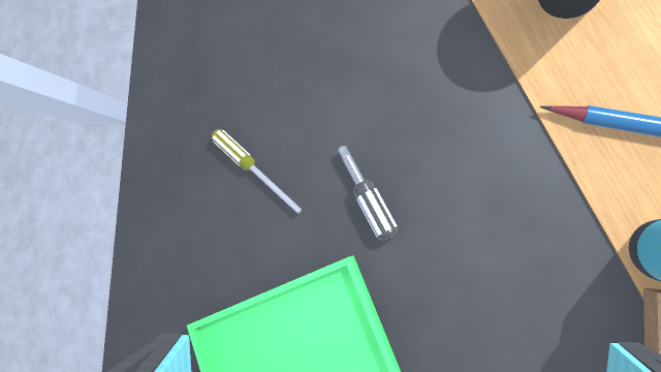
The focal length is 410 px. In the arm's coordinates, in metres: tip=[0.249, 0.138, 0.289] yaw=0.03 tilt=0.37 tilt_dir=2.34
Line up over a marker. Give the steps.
Marker: pixel (610, 118)
Spot straight below the gripper: (442, 267)
Error right in the picture ≈ 0.119 m
Error up in the picture ≈ 0.109 m
Picture right, in the arm's axes = (cos(yaw), sin(yaw)) = (cos(0.03), sin(0.03)) = (1.000, 0.030)
Picture up, in the arm's axes = (-sin(yaw), cos(yaw)) = (-0.030, 1.000)
Move = error right × picture right + error up × picture up = 0.119 × (1.000, 0.030) + 0.109 × (-0.030, 1.000) = (0.116, 0.113) m
New position = tip + move = (0.249, 0.138) + (0.116, 0.113) = (0.365, 0.251) m
Length of the move = √(0.116² + 0.113²) = 0.162 m
Already lined up (within 0.02 m)? 0.162 ≥ 0.02, so no
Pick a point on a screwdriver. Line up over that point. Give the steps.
Screwdriver: pixel (370, 200)
Spot straight below the gripper: (442, 267)
Error right in the picture ≈ -0.054 m
Error up in the picture ≈ 0.054 m
Picture right, in the arm's axes = (cos(yaw), sin(yaw)) = (cos(0.03), sin(0.03)) = (1.000, 0.030)
Picture up, in the arm's axes = (-sin(yaw), cos(yaw)) = (-0.030, 1.000)
Move = error right × picture right + error up × picture up = -0.054 × (1.000, 0.030) + 0.054 × (-0.030, 1.000) = (-0.056, 0.052) m
New position = tip + move = (0.249, 0.138) + (-0.056, 0.052) = (0.193, 0.190) m
Length of the move = √((-0.056)² + 0.052²) = 0.076 m
Already lined up (within 0.02 m)? 0.076 ≥ 0.02, so no
